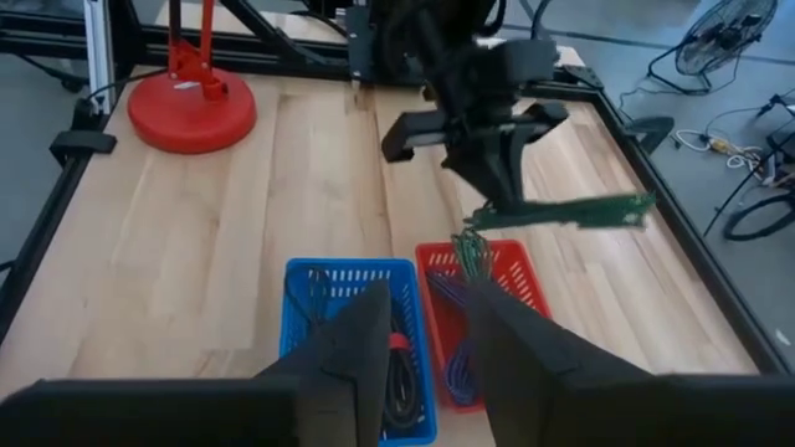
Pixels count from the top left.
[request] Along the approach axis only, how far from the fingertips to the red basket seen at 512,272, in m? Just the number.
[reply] 0.272
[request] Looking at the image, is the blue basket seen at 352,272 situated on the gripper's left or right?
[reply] left
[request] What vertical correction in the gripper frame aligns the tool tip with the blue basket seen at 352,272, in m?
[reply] down 0.113
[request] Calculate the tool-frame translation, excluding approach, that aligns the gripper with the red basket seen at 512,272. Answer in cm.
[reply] right 11.0; down 13.2
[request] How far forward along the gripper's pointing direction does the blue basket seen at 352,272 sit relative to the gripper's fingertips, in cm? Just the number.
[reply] 23.4
